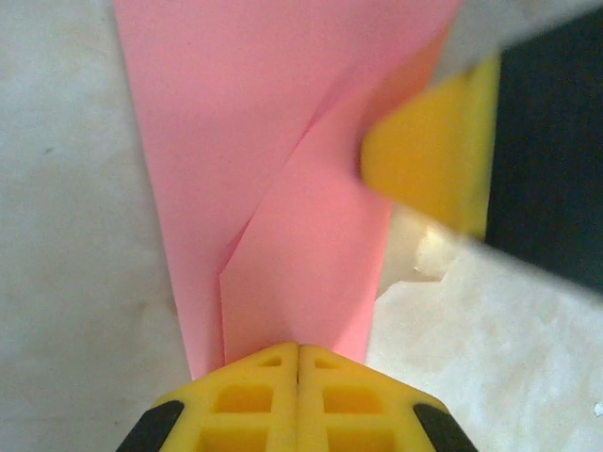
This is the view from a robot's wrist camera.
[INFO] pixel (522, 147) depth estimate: 6.1 centimetres
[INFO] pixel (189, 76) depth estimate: 8.2 centimetres
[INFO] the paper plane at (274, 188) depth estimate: 9.0 centimetres
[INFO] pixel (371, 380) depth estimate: 7.2 centimetres
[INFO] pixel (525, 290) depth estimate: 13.0 centimetres
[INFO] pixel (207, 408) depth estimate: 6.2 centimetres
